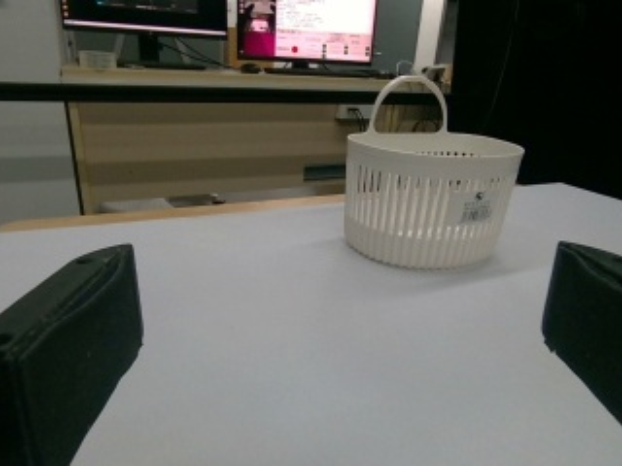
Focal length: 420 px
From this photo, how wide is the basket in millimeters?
About 143 mm

